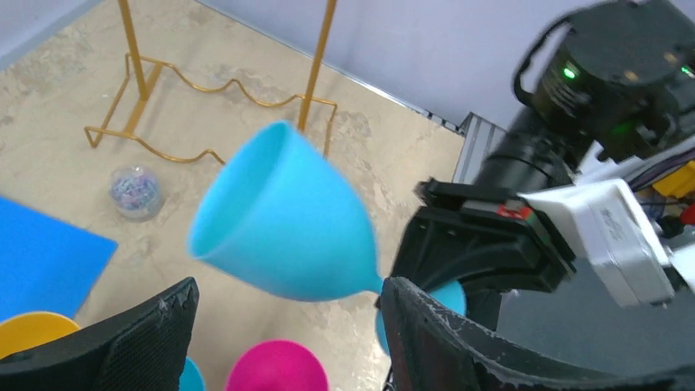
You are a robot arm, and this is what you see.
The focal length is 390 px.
Operator: Hand placement for shoving the yellow cup at (29, 330) toward the gripper: left or right side of it, from the camera's view?
Robot: left
Operator: Of the blue cup at (282, 229) and the yellow cup at (29, 330), is the yellow cup at (29, 330) the one that isn't nearer the camera?
Robot: yes
Operator: If the gripper were lined up over the yellow cup at (29, 330) but meant to reach the blue cup at (282, 229), which way should it shift in the image, right or left?
Robot: right
Operator: If the camera moved only as far as the yellow cup at (29, 330) is away, would it still fall short of the blue cup at (282, 229)?
Robot: no
Operator: After mirroring the image top-to-bottom, which would appear higher, the yellow cup at (29, 330) or the blue cup at (282, 229)?
Robot: the yellow cup
